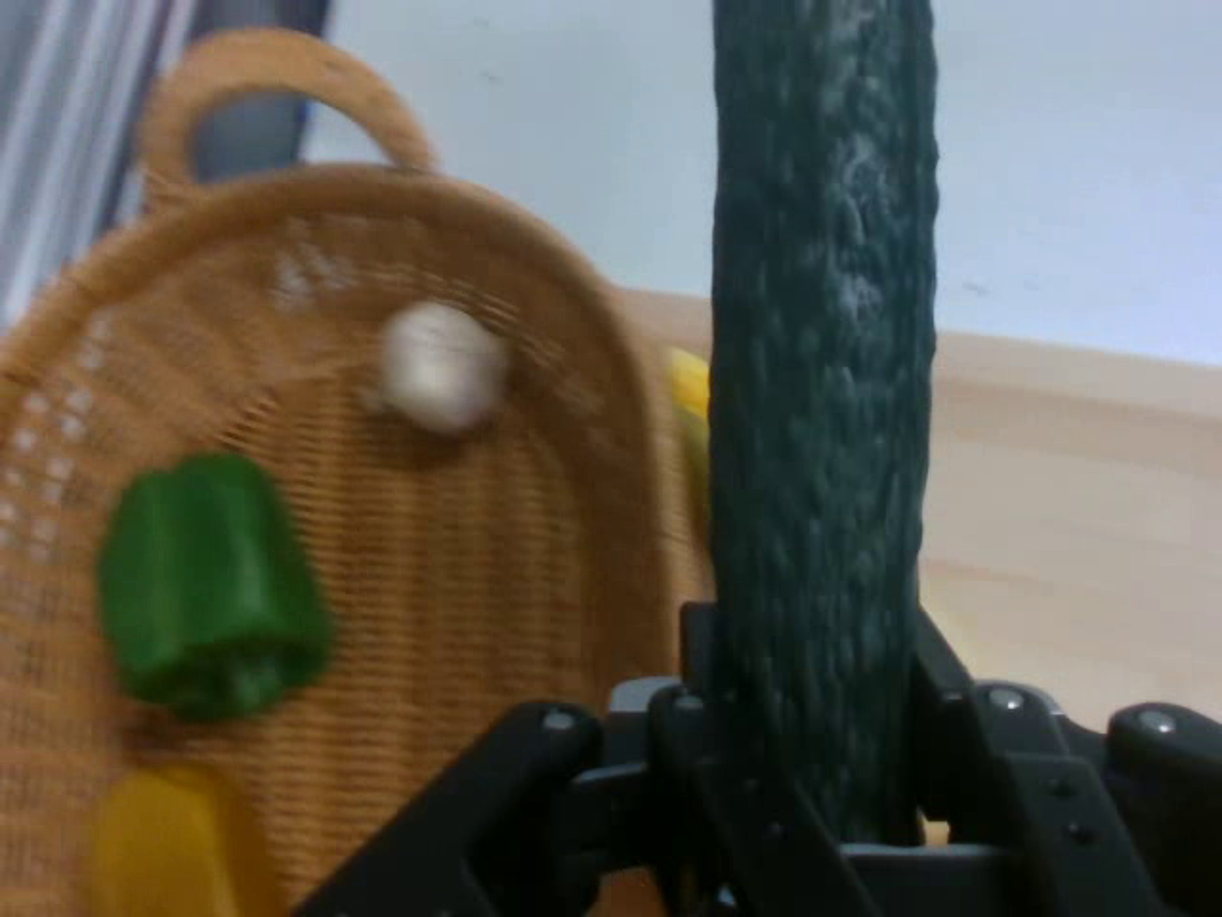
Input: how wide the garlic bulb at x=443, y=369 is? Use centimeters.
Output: Just about 4.8 cm.
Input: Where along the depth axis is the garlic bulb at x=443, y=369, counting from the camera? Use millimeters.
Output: The depth is 418 mm.
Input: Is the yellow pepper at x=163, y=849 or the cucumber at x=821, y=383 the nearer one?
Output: The cucumber, by the look of it.
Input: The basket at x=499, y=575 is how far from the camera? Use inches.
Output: Depth: 16.7 in.
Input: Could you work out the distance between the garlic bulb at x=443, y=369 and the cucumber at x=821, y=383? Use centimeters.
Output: approx 29.2 cm
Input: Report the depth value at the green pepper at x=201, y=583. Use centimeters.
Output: Somewhere near 37.3 cm.
